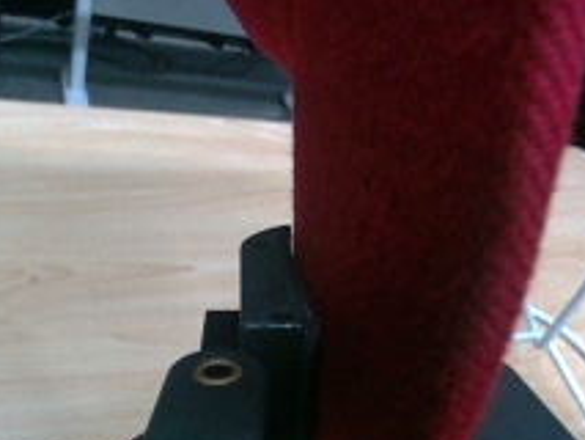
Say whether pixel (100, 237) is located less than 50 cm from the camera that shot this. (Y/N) Y
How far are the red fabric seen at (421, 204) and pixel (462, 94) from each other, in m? I'd say 0.01 m.
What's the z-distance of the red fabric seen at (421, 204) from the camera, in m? It's 0.06 m away.
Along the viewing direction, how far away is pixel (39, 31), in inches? 71 in.
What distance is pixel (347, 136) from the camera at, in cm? 7 cm or so.
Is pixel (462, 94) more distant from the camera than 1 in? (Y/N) Y
